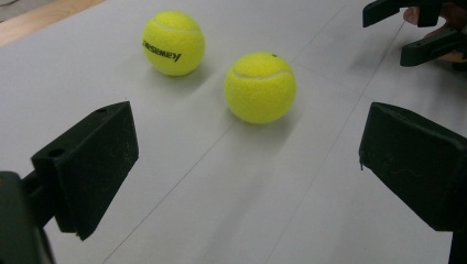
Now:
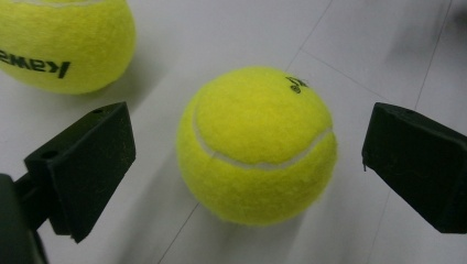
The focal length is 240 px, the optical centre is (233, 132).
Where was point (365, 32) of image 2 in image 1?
[334, 54]
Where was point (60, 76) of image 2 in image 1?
[175, 60]
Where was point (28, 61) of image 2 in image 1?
[166, 53]
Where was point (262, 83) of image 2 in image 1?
[260, 53]
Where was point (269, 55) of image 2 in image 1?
hidden
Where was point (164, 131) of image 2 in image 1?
[215, 95]
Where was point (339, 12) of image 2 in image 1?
[318, 44]
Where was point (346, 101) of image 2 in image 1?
[318, 87]
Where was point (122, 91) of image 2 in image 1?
[194, 78]
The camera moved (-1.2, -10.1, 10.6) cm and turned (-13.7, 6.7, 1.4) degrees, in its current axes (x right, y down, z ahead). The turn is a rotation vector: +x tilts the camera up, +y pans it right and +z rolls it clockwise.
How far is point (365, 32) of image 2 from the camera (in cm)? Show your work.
Same point in image 1: (334, 54)
Lens distortion: small
With the camera's turn undone = (334, 54) rotated by (13.7, -6.7, -1.4) degrees = (309, -13)
Parallax in x = 309 - 365 = -56 px
Pixels from centre = 309 - 233 = 76 px
Depth = (focal length × move right - pixels from centre × move ahead) / parallax = (240 × (-1.2) - 76 × 10.6) / (-56) = (-288 - 805.6) / (-56) = -1093.6 / (-56) = 19.5 cm
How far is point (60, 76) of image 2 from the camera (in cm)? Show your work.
Same point in image 1: (175, 60)
Lens distortion: small
With the camera's turn undone = (175, 60) rotated by (13.7, -6.7, -1.4) degrees = (133, -11)
Parallax in y = -11 - 76 = -87 px
Pixels from centre = -11 - 132 = -143 px
Depth = (focal length × move down - pixels from centre × move ahead) / parallax = (240 × (-10.1) - (-143) × 10.6) / (-87) = (-2424 - (-1515.8)) / (-87) = -908.2 / (-87) = 10.4 cm
